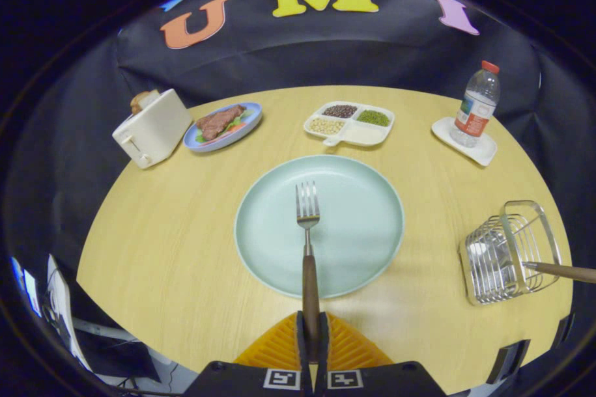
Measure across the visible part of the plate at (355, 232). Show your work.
Actual size ≈ 20.5 cm
Edges: (234, 226), (404, 226)
Apparent size = 404 - 234 = 170 px
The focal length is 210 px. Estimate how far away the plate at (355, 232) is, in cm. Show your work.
Distance from the camera = focal length · actual size / apparent size = 210 · 20.5 / 170 = 25.3 cm
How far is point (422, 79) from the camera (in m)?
0.496
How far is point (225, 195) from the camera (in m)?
0.307
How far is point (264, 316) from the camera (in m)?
0.206
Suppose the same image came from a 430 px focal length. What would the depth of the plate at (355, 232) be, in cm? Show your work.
Distance from the camera = focal length · actual size / apparent size = 430 · 20.5 / 170 = 51.9 cm
